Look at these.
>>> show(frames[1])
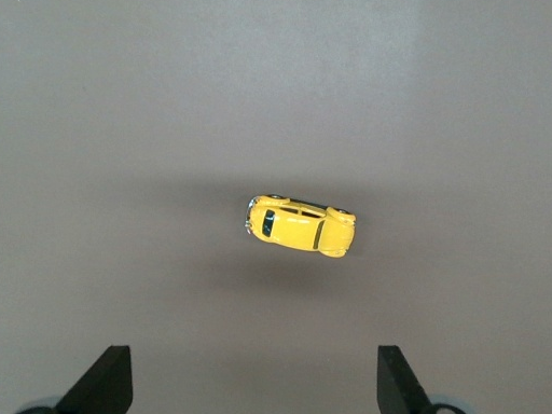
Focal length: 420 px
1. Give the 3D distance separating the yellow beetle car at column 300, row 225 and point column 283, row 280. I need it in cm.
8.1 centimeters
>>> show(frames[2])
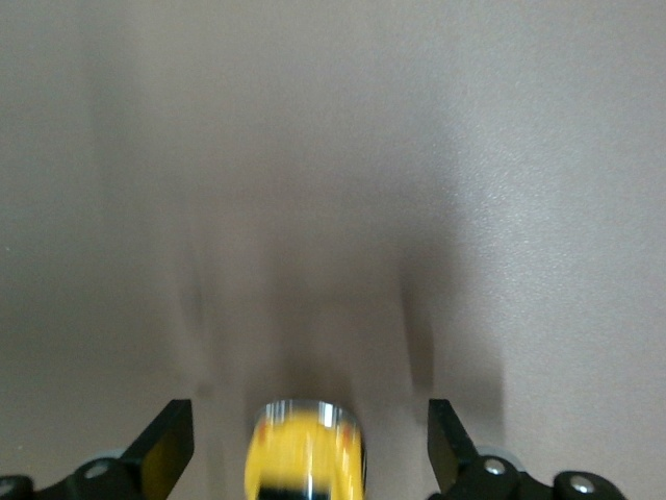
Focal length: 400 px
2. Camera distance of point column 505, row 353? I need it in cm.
15.0 centimeters
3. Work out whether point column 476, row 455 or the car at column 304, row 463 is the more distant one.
the car at column 304, row 463
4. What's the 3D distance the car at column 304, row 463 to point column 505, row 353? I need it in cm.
8.2 centimeters
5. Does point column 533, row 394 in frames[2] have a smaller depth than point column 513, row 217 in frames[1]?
yep
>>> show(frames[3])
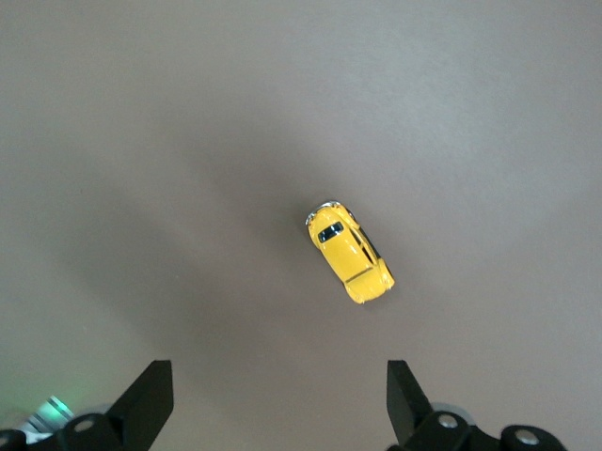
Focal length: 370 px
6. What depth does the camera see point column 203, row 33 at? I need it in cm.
34.2 centimeters
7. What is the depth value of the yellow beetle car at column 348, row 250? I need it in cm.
34.0 centimeters
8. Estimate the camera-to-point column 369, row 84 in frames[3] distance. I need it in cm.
33.3 centimeters
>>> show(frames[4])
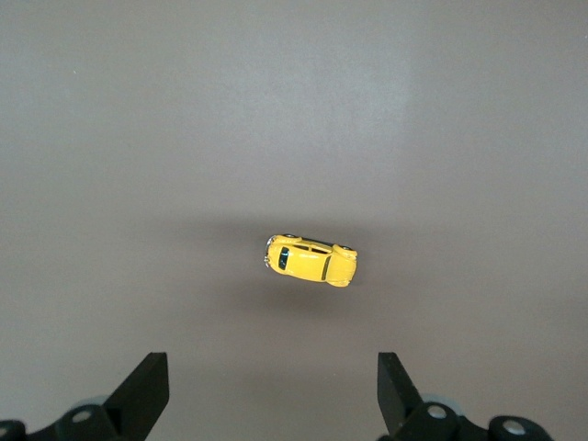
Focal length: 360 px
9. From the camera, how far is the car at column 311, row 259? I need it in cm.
40.1 centimeters
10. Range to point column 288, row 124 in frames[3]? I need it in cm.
35.3 centimeters
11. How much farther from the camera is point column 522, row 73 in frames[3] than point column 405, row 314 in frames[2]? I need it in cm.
15.8 centimeters
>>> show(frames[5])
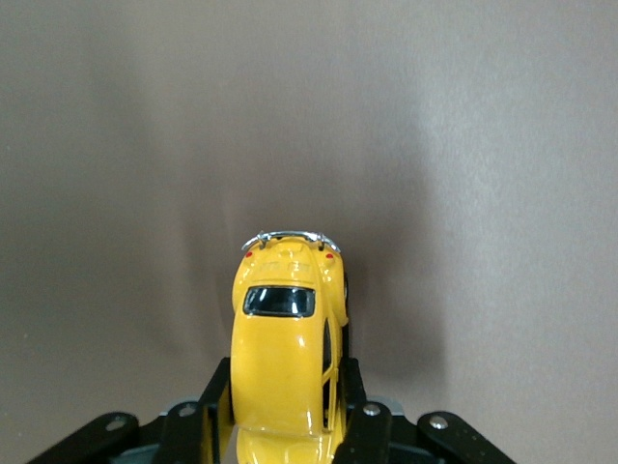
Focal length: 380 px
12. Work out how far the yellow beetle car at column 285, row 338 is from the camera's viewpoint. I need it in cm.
13.0 centimeters
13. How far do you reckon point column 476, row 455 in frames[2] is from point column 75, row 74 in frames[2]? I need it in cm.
20.9 centimeters
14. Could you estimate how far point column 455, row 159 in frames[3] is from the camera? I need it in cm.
33.9 centimeters
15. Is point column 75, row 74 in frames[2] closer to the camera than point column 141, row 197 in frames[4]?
yep
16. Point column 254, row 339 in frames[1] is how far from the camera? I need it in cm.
46.5 centimeters
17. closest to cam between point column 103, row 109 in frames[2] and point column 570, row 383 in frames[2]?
point column 570, row 383 in frames[2]
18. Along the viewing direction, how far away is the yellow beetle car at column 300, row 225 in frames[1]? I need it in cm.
39.8 centimeters
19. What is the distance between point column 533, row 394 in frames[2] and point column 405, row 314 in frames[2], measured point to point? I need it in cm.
5.6 centimeters
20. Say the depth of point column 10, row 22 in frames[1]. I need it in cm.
40.2 centimeters
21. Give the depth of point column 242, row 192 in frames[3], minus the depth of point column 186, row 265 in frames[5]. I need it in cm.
20.6 centimeters
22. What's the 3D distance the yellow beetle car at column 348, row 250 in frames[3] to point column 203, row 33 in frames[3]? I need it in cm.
24.6 centimeters
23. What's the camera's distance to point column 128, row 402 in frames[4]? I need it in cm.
11.5 centimeters
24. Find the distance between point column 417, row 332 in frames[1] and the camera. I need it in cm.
45.4 centimeters
